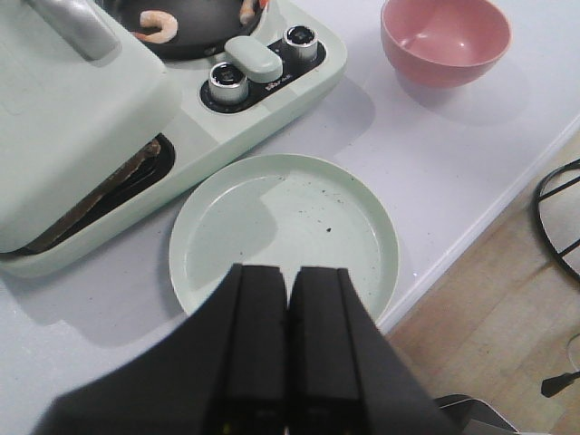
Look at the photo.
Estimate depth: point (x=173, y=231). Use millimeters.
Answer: 356 millimeters
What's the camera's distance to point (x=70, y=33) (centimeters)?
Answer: 28.3 centimeters
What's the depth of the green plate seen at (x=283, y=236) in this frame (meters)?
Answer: 0.380 meters
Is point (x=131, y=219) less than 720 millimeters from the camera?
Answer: Yes
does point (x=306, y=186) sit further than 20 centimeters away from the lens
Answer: Yes
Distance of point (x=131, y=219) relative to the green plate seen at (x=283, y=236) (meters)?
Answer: 0.122 meters
